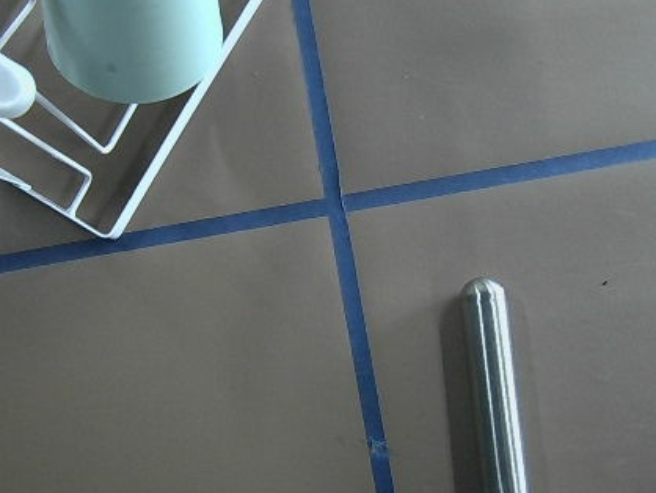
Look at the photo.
The distance from the camera to the spot at [220, 110] comes out to 402 mm.
The distance from the camera to the spot at [305, 409] comes out to 390 mm.
The distance from the camera to the spot at [256, 143] comes out to 400 mm.
